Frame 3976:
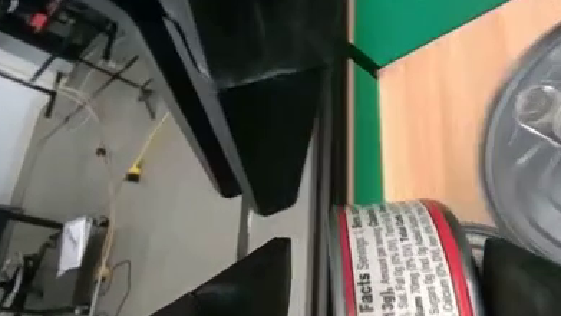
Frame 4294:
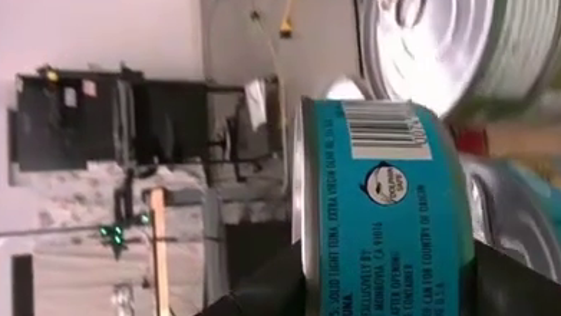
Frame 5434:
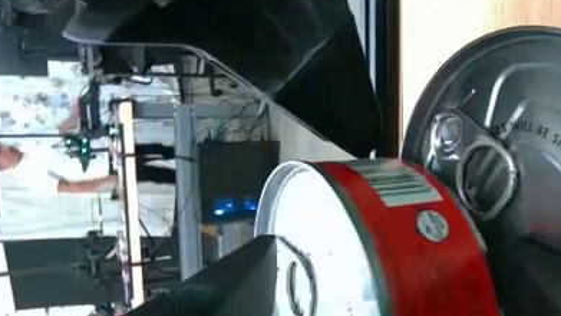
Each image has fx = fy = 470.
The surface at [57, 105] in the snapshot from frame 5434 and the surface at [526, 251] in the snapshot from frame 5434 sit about 391 cm from each other.
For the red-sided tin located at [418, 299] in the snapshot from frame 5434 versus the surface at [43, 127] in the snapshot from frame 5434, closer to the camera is the red-sided tin located at [418, 299] in the snapshot from frame 5434.
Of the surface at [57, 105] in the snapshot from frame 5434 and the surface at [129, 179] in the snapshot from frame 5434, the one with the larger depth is the surface at [57, 105] in the snapshot from frame 5434.
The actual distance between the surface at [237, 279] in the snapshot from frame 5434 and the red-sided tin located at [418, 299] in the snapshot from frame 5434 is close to 3 cm.
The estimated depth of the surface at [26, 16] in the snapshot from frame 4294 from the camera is 379 cm.
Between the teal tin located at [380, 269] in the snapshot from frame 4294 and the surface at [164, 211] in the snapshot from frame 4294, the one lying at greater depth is the surface at [164, 211] in the snapshot from frame 4294.
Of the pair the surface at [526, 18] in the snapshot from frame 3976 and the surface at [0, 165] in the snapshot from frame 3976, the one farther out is the surface at [0, 165] in the snapshot from frame 3976.
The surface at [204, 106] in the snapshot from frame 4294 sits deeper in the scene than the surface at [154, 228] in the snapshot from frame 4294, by 51 cm.
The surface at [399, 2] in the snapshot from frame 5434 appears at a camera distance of 24 cm.
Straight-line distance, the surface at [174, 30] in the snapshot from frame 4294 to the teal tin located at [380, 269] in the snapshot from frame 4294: 425 cm.
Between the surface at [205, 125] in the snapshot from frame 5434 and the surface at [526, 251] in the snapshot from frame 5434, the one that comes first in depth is the surface at [526, 251] in the snapshot from frame 5434.
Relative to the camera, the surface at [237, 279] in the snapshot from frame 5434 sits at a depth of 8 cm.
